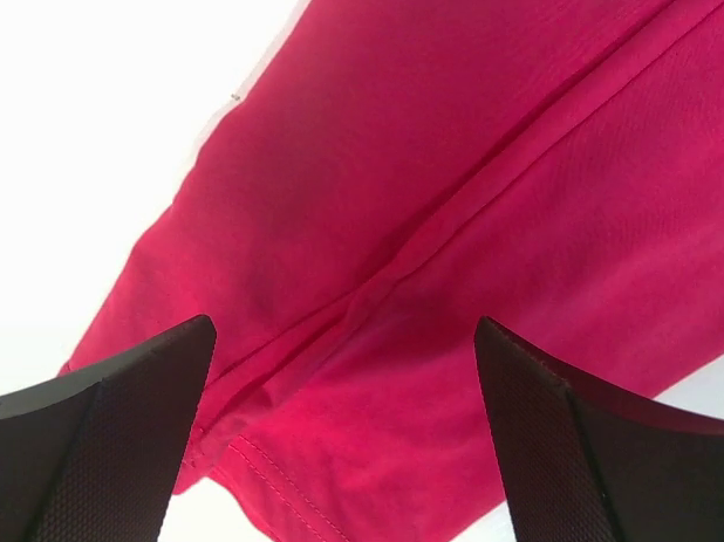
Tell me the distance from the camera to the surface at [355, 458]. [cm]
19.2 cm
Am I right that the surface at [606, 205] is closer to the camera than the surface at [73, 520], or not?
no
The surface at [362, 143] closer than 6.9 cm to the lens?
no
At what distance from the camera does the surface at [599, 526] appear, in cm?
7.1 cm
